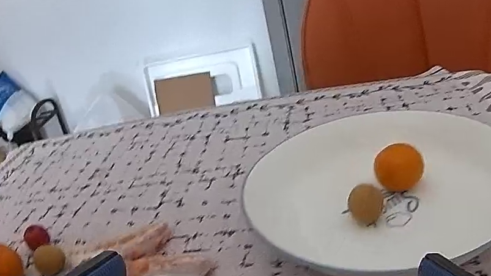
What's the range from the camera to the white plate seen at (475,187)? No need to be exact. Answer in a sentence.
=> The range from the camera to the white plate seen at (475,187) is 308 millimetres.
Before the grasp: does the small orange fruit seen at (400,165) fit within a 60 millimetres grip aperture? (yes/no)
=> Yes
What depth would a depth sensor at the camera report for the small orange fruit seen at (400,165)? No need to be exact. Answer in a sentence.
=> In camera coordinates, the small orange fruit seen at (400,165) has a depth of 319 millimetres.
